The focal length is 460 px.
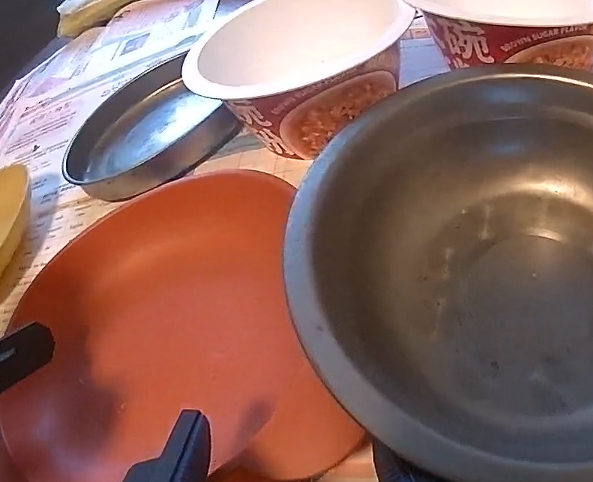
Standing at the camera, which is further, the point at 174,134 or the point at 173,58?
the point at 173,58

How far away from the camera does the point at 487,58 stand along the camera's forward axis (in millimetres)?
169

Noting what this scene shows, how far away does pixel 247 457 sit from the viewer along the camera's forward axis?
0.397 ft

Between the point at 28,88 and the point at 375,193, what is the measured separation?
566 mm

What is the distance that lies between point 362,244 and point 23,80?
25.69 inches

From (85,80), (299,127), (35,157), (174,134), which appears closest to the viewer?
(299,127)

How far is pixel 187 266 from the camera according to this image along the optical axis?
18.3cm

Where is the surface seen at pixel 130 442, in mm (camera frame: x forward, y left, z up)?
(143, 59, -70)

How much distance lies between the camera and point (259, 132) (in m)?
0.203

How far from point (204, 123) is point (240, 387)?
5.53 inches

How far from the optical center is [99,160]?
11.31 inches

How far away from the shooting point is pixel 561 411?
0.366 feet

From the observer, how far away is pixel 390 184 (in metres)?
0.153

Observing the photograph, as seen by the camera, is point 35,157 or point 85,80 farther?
point 85,80

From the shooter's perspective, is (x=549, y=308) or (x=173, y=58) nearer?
(x=549, y=308)

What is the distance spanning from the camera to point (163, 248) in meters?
0.190

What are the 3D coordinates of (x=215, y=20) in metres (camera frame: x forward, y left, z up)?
(0.380, 0.072, 0.202)

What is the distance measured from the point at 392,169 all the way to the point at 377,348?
2.47 inches

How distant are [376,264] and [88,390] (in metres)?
0.121

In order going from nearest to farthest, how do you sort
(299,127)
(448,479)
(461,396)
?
(448,479)
(461,396)
(299,127)

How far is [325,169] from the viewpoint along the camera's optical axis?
0.473 feet

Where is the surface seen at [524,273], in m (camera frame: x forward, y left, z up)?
(0.143, -0.078, -0.009)

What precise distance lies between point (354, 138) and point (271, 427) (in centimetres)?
9.5
